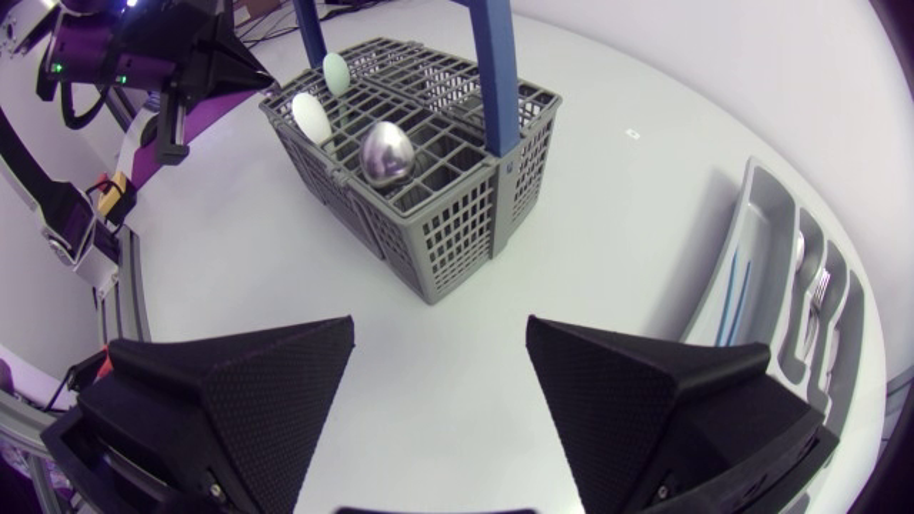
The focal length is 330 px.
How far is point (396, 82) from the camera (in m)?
0.226
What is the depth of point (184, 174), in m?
0.407
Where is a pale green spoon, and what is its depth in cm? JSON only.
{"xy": [336, 66], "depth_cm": 21.2}
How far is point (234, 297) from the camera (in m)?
0.274
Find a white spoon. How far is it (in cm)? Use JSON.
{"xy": [310, 114], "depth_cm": 18.0}
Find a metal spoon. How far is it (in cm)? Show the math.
Position in the image: (387, 149)
Edge pixels: (360, 163), (410, 141)
Apparent span = sqrt((410 - 360)**2 + (163 - 141)**2) = 55 px
Physical span ~ 2.7 cm
Depth = focal length * physical span / apparent span = 330 * 2.7 / 55 = 16.2 cm
